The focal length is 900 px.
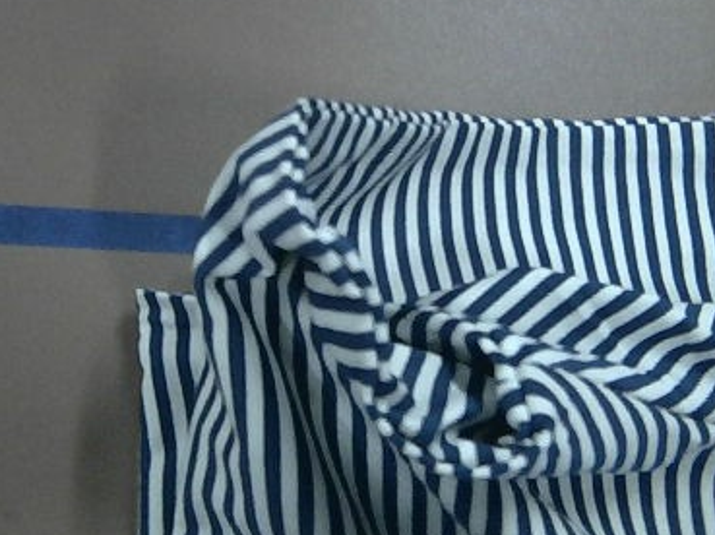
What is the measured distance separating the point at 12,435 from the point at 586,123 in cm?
16.4

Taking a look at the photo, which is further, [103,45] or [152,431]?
[103,45]

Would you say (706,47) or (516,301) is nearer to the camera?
(516,301)

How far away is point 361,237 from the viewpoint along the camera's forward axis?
0.22 m

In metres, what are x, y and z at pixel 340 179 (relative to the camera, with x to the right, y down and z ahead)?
(-0.004, -0.022, 0.223)

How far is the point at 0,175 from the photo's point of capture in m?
0.21

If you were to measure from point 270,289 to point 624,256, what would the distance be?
96mm

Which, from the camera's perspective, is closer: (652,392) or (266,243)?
(266,243)

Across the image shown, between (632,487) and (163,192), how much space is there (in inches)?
5.29

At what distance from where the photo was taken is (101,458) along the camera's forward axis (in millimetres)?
205

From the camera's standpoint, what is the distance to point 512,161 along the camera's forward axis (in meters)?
0.23

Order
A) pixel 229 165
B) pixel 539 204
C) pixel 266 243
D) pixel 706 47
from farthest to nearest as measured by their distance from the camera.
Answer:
pixel 706 47, pixel 539 204, pixel 229 165, pixel 266 243

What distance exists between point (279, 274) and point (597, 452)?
8.2cm

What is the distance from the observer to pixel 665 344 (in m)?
0.23

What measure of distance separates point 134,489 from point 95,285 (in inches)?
1.91

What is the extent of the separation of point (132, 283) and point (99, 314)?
11 millimetres

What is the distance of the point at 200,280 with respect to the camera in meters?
0.20

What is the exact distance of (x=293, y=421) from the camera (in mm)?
200

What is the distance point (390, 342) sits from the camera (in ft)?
0.66

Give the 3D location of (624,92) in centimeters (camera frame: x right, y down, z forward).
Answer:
(7.4, -4.9, 25.4)

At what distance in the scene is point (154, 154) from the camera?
224mm

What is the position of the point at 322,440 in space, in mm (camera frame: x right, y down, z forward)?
(-8, 38, 200)

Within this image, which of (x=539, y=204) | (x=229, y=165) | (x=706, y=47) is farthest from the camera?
(x=706, y=47)
